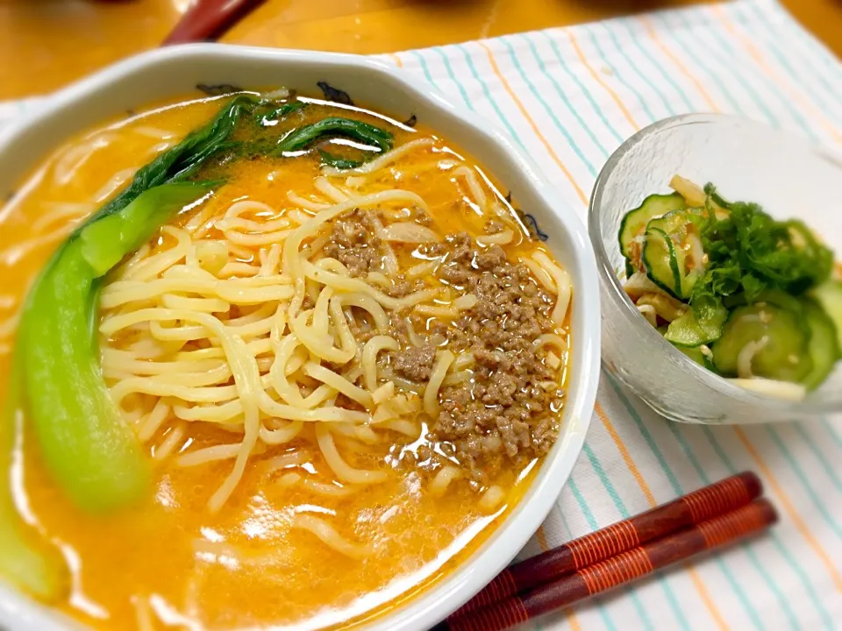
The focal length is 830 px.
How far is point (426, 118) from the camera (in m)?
0.31
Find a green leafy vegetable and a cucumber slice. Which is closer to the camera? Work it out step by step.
Green leafy vegetable: pixel (72, 326), depth ≈ 25.0 cm
Cucumber slice: pixel (774, 347), depth ≈ 27.9 cm
Compare the depths: 25.0 < 27.9
Closer to the camera: green leafy vegetable
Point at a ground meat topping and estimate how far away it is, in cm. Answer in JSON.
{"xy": [498, 363], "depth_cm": 27.3}
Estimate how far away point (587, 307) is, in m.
0.28
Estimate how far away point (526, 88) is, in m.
0.39
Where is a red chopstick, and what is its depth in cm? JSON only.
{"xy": [619, 537], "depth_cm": 28.6}
